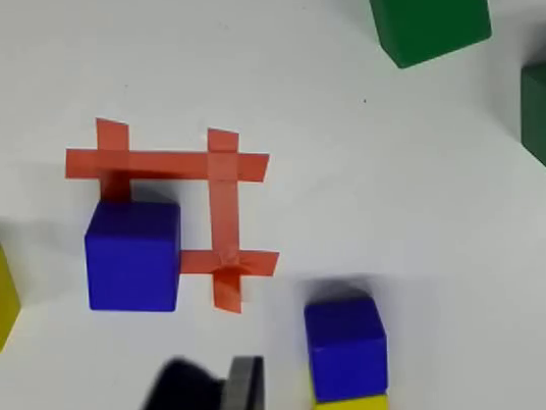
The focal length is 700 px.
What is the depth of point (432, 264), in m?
0.48
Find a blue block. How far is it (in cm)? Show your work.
Location: (132, 237)
Edges: (130, 310), (133, 202)
Apparent size = sqrt((133 - 130)^2 + (310 - 202)^2) = 108 px
True size ≈ 6.5 cm
Distance = focal length * true size / apparent size = 700 * 6.5 / 108 = 42.1 cm
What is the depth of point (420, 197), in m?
0.45
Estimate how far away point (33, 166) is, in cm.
41.1
